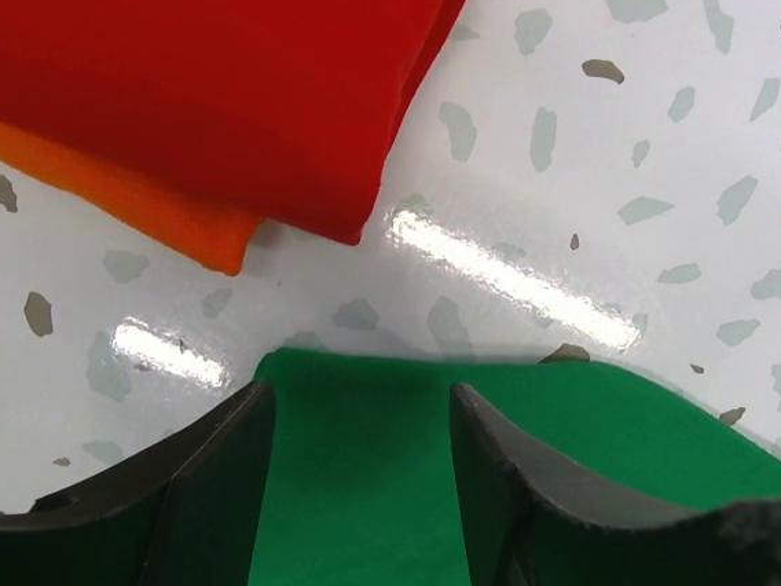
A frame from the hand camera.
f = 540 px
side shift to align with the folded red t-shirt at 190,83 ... 0.03 m left
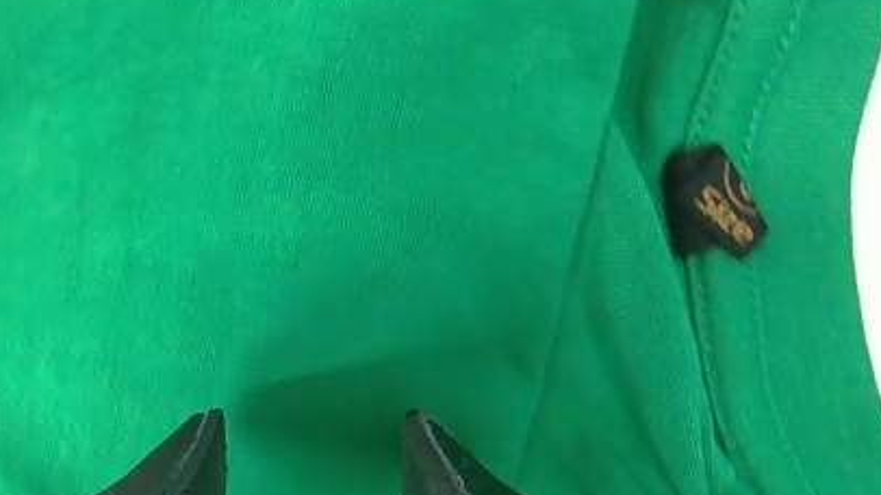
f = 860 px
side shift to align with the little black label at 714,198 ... 0.06 m right
